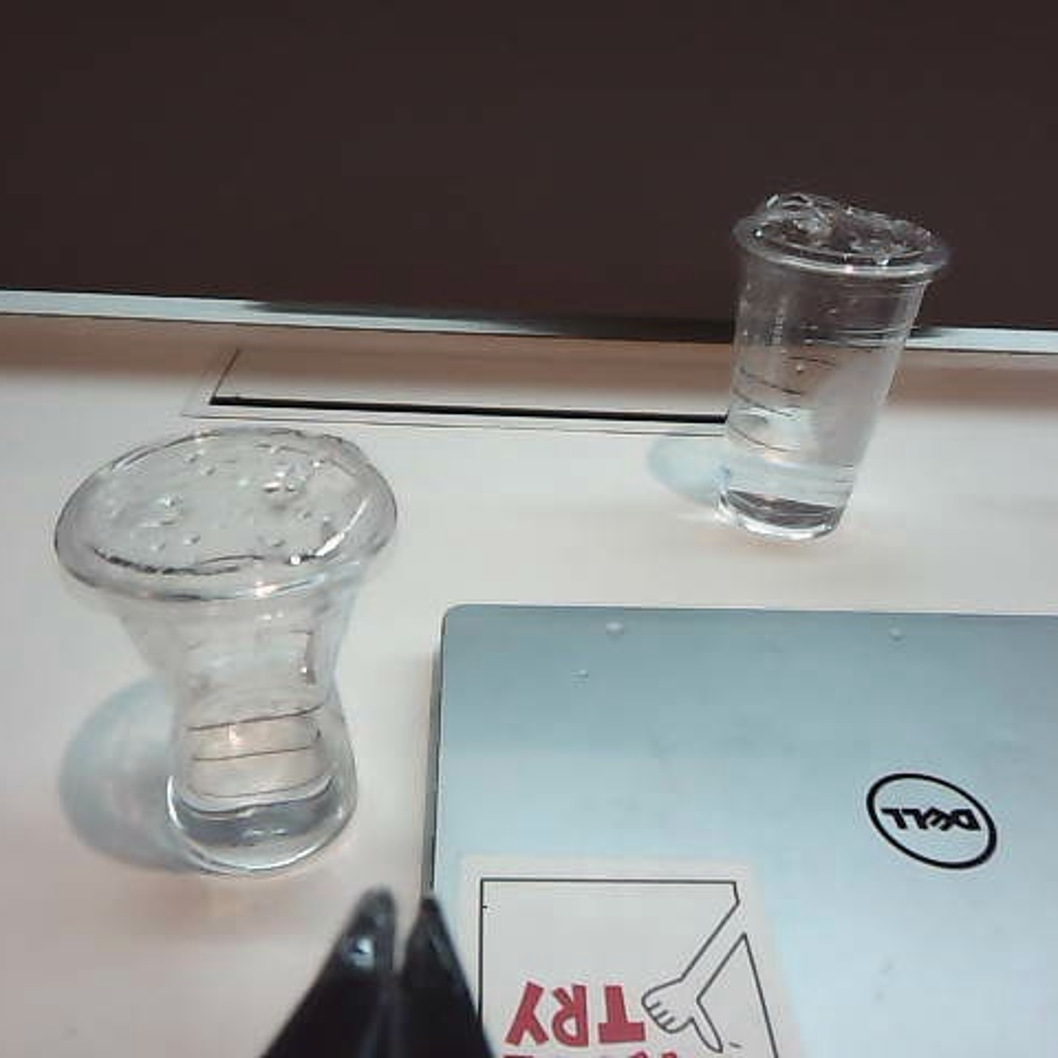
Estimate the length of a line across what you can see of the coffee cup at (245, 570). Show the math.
Actual size: about 13.1 cm
Edges: (184, 434), (345, 792)
Size in pixels = sqrt((345 - 184)^2 + (792 - 434)^2) = 393 px
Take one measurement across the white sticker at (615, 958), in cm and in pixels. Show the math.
Actual size: about 8.6 cm
Edges: (468, 958), (772, 958)
Size in pixels = 772 - 468 = 304 px
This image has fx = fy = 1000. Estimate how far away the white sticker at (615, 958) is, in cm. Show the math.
Depth = focal length * actual size / size in pixels = 1000 * 8.6 / 304 = 28.3 cm
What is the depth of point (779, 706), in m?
0.373
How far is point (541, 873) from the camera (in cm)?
30.4
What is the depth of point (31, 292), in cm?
71.7
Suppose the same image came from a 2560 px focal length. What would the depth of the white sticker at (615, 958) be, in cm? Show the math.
Depth = focal length * actual size / size in pixels = 2560 * 8.6 / 304 = 72.4 cm
